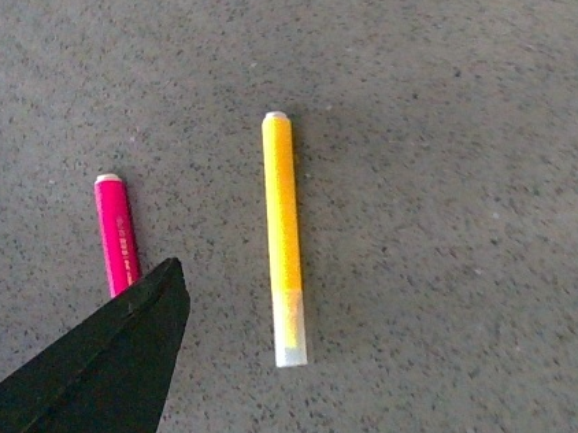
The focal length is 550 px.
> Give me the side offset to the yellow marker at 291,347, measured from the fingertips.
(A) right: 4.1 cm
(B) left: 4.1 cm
(B) left: 4.1 cm
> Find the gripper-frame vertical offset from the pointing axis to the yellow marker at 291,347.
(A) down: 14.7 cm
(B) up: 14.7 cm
(A) down: 14.7 cm
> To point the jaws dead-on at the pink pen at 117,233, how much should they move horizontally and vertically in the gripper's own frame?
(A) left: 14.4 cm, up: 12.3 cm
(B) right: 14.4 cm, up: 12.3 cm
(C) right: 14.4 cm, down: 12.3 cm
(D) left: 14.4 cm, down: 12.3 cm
(D) left: 14.4 cm, down: 12.3 cm
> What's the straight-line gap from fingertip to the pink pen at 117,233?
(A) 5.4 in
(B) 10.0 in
(B) 10.0 in
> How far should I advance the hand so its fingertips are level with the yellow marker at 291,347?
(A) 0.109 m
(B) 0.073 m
(A) 0.109 m
